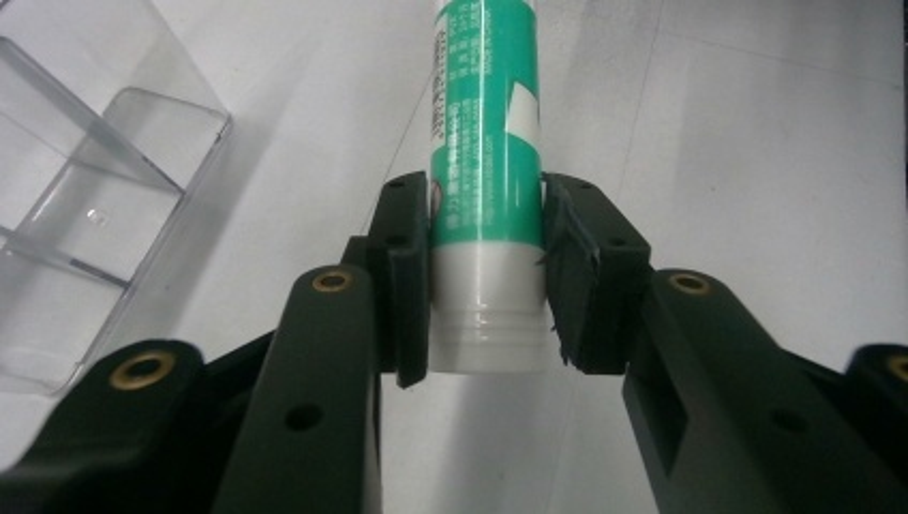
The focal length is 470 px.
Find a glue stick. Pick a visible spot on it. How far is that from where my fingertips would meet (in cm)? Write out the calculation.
Where the fingertips would meet: pixel (474, 237), depth ≈ 10.8 cm
Glue stick: pixel (487, 189), depth ≈ 8.6 cm
Forward = object depth − fingertip depth = 8.6 − 10.8 = -2.2 cm
Right of the fingertips ≈ 0.1 cm
Down from the fingertips ≈ -0.8 cm
Total distance = √(forward² + right² + down²) = √((-2.2)² + 0.1² + (-0.8)²) = 2.3 cm
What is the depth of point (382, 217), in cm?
8.7
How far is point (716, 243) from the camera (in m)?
0.18
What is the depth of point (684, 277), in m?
0.08
